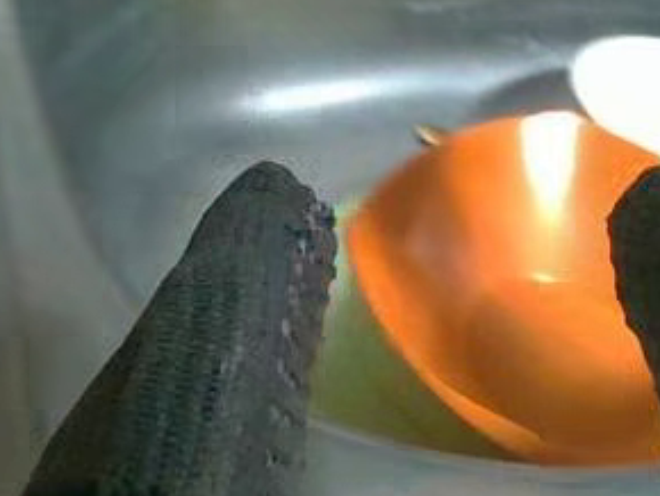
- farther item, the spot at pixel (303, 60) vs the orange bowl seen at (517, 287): spot at pixel (303, 60)
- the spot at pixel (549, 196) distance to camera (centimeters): 41.1
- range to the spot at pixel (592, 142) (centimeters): 40.9
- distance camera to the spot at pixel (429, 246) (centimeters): 38.4
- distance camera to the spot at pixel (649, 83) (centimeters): 51.8
